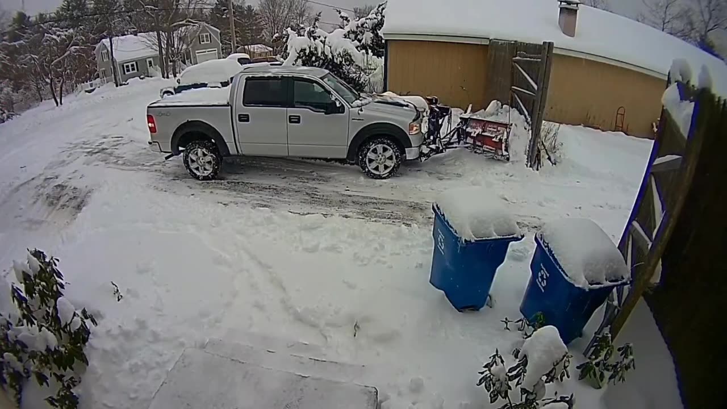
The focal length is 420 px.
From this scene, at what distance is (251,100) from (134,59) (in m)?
1.22

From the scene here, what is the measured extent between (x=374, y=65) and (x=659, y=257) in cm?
729

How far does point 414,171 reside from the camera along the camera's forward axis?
16.4 ft

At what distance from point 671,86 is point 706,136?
0.39m

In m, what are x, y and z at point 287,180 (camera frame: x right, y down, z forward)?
(-0.86, -0.27, 4.79)

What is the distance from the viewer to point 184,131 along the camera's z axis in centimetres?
485

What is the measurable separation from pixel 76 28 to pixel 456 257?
8.13ft

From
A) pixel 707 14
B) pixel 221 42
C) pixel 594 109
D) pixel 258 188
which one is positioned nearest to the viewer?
pixel 707 14

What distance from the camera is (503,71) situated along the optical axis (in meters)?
6.46

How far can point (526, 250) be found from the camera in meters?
3.26

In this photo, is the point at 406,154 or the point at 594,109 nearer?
the point at 594,109

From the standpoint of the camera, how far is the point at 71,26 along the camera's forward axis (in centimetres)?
229

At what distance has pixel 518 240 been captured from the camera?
2350mm

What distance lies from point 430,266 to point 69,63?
2.56 metres

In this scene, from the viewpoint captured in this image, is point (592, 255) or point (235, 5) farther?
point (235, 5)

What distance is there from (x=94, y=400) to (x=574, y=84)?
14.7 ft

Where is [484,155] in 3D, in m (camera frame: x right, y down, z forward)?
(1.41, -0.57, 4.92)

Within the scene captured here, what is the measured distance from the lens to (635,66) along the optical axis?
2.19 metres

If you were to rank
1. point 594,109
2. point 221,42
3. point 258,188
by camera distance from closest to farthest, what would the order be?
point 594,109 → point 258,188 → point 221,42

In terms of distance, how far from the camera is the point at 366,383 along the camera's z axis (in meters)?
2.17

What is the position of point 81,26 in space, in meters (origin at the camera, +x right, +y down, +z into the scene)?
(-1.58, -0.99, 2.36)

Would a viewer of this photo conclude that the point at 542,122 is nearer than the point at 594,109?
No

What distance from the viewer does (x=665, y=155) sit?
1.96 meters
